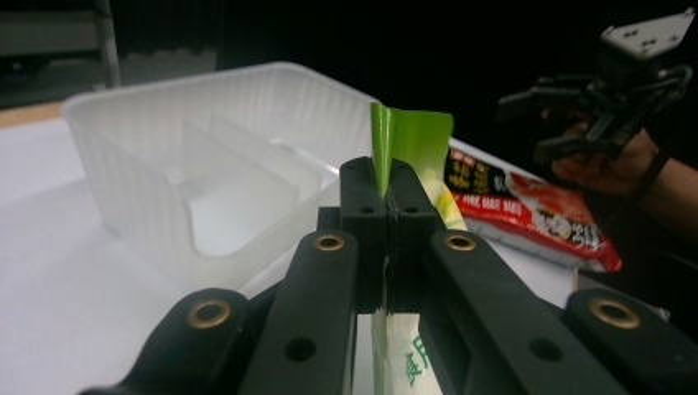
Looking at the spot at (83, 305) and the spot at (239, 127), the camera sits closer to the spot at (83, 305).
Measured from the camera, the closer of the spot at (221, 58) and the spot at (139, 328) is the spot at (139, 328).
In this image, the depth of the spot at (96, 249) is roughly 25.2 centimeters.
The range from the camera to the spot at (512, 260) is 35.9 centimeters.
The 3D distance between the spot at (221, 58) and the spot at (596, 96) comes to 134.6 centimeters.
